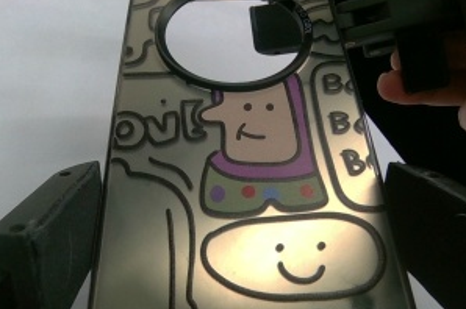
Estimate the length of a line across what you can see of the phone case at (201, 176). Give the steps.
Actual span ≈ 7.5 cm
Edges: (105, 176), (379, 176)
Span in the image = 379 − 105 = 274 px
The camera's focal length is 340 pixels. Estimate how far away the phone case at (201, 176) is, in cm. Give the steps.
Distance = focal length × actual span / span in the image = 340 × 7.5 / 274 = 9.3 cm
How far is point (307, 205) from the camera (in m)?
0.091
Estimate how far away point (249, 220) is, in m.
0.092
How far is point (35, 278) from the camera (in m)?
0.067
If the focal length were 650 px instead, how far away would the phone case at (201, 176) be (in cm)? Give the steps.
Distance = focal length × actual span / span in the image = 650 × 7.5 / 274 = 17.8 cm
